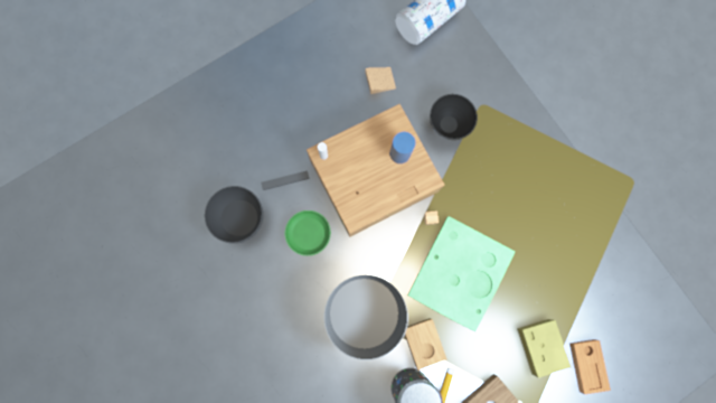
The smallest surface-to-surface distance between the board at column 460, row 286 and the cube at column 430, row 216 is 0.011 m.
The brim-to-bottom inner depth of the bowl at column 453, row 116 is 0.043 m.
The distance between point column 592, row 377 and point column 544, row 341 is 0.105 m.
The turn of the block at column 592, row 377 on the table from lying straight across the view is 82 degrees.
